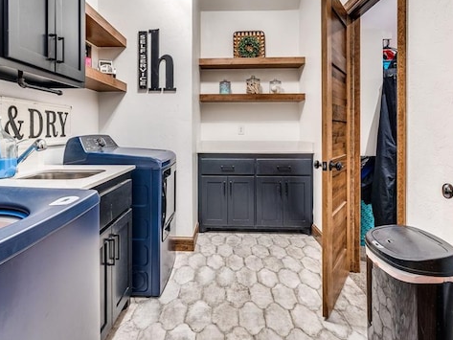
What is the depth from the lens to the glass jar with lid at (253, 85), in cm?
347.5
